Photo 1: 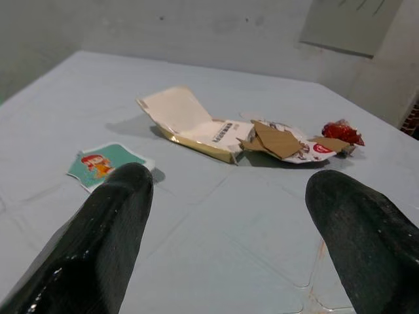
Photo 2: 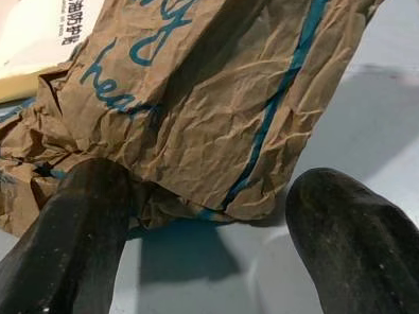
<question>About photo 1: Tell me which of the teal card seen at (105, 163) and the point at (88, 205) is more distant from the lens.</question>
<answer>teal card seen at (105, 163)</answer>
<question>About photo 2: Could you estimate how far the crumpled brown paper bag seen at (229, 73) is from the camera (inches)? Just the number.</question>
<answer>4.0</answer>
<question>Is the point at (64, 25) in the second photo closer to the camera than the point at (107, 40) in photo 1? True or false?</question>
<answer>true</answer>
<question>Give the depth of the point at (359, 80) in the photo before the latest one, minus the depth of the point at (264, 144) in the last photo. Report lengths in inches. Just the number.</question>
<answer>32.4</answer>
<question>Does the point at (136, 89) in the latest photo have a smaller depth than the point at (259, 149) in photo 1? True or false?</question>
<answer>true</answer>
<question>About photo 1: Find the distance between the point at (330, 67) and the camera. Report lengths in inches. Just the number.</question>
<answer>35.2</answer>
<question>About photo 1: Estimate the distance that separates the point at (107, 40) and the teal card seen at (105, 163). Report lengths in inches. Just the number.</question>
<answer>28.0</answer>
